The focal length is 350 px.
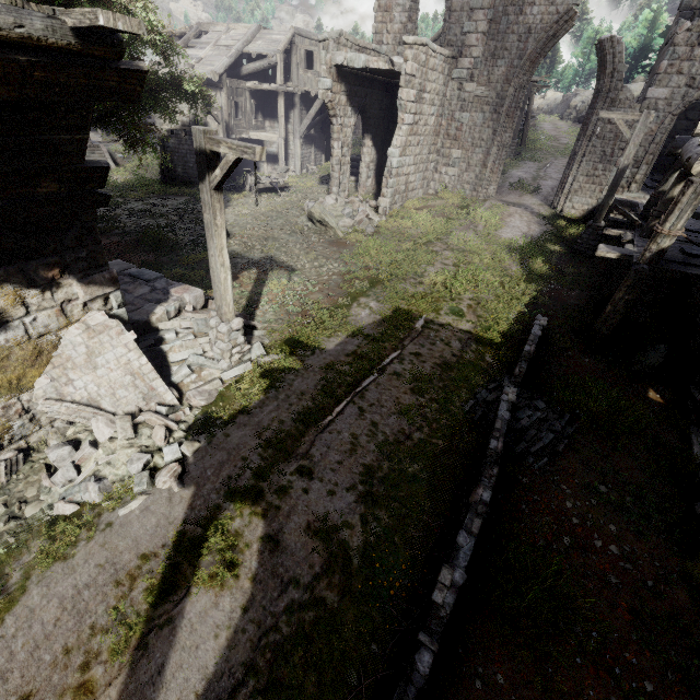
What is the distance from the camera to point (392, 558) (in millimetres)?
5125

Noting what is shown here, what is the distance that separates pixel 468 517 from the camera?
4.82 metres

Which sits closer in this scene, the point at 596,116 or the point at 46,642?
the point at 46,642

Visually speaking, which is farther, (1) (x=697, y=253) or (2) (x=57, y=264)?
(1) (x=697, y=253)

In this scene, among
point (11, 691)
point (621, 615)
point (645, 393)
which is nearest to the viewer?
point (11, 691)

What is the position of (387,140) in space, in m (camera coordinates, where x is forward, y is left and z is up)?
(20.28, -2.19, 12.14)

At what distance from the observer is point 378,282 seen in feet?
38.6

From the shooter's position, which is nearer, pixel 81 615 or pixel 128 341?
pixel 81 615

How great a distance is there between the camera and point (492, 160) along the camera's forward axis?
59.8 ft

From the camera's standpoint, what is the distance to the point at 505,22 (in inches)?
619

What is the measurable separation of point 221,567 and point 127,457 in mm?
2627

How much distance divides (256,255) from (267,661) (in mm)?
12005

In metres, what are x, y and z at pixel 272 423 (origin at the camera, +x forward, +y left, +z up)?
(6.87, 1.51, -1.45)

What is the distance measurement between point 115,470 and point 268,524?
2.79 meters

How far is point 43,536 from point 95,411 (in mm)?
2031

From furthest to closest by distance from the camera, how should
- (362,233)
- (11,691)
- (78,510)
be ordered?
(362,233) > (78,510) > (11,691)

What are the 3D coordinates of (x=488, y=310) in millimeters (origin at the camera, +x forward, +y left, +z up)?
(10461, -4135, 1193)

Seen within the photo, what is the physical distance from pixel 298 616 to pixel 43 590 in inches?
130

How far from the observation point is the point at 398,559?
16.8 ft

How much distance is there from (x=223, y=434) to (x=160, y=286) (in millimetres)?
5014

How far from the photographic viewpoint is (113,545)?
4.98 metres

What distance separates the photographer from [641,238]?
945 cm

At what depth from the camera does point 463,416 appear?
721cm
